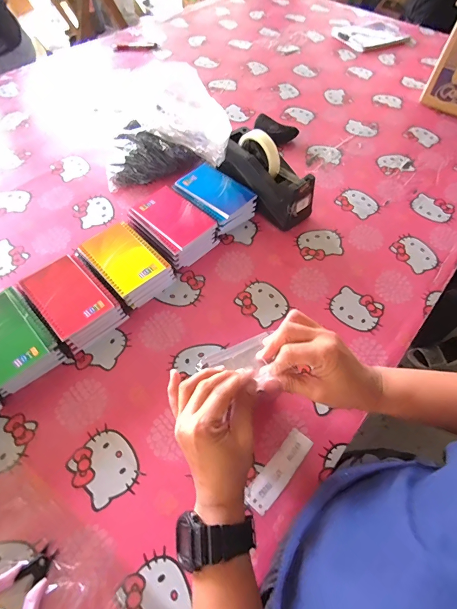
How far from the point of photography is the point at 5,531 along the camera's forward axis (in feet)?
1.25

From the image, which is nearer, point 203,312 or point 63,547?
point 63,547

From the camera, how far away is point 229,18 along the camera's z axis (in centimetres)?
119.6

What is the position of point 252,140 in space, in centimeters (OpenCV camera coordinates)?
(4.1, -28.8, 59.7)

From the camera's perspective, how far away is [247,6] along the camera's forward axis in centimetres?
126.1

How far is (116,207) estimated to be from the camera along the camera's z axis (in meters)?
0.67

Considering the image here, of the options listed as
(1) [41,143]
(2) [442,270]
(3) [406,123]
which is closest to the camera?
(2) [442,270]

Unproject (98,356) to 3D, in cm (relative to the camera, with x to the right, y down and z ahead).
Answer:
(-19.0, 7.6, 49.7)

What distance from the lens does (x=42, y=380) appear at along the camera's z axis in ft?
1.55

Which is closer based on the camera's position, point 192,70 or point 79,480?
point 79,480

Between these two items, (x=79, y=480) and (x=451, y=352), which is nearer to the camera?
(x=79, y=480)

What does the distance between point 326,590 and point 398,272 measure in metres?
0.50

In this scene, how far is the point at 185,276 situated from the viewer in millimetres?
576

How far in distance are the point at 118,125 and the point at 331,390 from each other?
68.5 centimetres

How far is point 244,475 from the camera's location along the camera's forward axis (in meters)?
0.29

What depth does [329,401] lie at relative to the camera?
1.054 ft

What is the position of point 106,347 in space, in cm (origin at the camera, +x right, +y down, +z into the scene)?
(-18.1, 6.4, 50.5)

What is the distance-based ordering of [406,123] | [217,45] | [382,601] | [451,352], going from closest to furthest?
[382,601]
[406,123]
[217,45]
[451,352]

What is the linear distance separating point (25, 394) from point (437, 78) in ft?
3.60

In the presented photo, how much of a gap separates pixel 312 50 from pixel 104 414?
1203 mm

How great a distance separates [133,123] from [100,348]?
1.502 feet

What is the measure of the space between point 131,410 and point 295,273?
341 mm

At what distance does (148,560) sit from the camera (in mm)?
372
